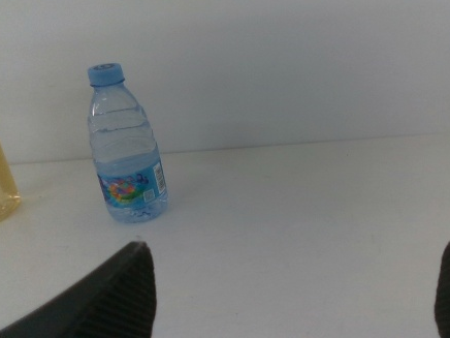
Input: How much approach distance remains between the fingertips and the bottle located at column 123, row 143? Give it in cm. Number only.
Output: 34.7
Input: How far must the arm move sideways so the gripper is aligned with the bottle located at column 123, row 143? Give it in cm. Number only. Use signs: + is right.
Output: -15.7
